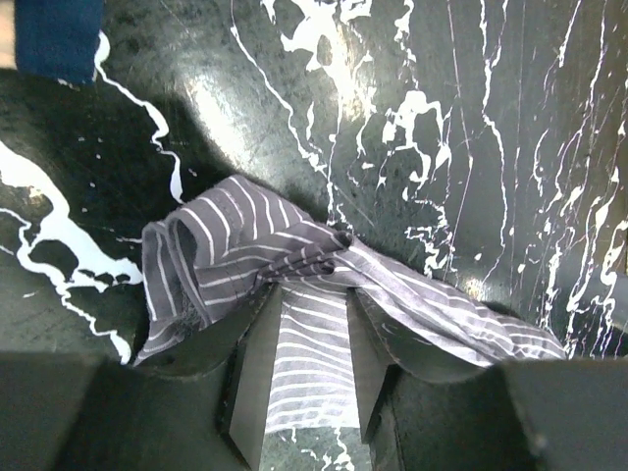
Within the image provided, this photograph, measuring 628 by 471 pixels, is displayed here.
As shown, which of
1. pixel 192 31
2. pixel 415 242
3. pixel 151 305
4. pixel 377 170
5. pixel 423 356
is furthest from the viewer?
pixel 415 242

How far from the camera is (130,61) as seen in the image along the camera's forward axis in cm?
10.3

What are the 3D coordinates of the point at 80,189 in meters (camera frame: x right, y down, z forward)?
(-0.068, -0.014, 0.110)

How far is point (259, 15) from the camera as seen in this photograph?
4.43 inches

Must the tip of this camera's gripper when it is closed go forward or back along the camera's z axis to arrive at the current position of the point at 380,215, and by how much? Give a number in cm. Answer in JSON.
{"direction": "forward", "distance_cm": 1.9}

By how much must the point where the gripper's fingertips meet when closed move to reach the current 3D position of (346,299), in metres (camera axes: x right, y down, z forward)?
(0.015, 0.005, 0.004)

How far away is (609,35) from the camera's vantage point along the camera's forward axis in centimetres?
19.0

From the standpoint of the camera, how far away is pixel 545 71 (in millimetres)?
179

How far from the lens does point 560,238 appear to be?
9.88 inches

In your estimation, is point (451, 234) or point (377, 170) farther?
point (451, 234)

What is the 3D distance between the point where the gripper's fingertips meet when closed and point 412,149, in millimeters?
72

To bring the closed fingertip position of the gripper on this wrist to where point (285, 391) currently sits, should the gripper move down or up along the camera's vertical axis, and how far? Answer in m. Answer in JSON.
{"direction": "down", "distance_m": 0.051}

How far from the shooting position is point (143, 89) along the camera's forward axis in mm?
107

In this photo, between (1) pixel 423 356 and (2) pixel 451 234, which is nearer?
(1) pixel 423 356

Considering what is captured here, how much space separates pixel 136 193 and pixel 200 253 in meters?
0.027

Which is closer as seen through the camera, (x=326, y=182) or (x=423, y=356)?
(x=423, y=356)

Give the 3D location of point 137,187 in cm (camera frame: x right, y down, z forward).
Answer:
(-5.4, -1.6, 11.7)

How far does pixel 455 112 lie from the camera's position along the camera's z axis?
16.4 centimetres

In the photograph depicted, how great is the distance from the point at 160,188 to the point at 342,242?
0.221 feet

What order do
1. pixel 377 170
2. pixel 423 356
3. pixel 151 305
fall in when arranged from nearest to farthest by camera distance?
pixel 423 356 < pixel 151 305 < pixel 377 170

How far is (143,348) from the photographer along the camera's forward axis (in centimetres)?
13.7

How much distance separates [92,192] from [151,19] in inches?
2.01

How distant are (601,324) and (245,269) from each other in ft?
1.226

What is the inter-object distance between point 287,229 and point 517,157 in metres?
0.136

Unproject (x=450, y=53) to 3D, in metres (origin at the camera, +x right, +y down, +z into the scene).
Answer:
(0.054, -0.073, 0.150)

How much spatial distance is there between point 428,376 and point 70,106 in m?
0.109

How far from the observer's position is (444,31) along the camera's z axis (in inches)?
5.69
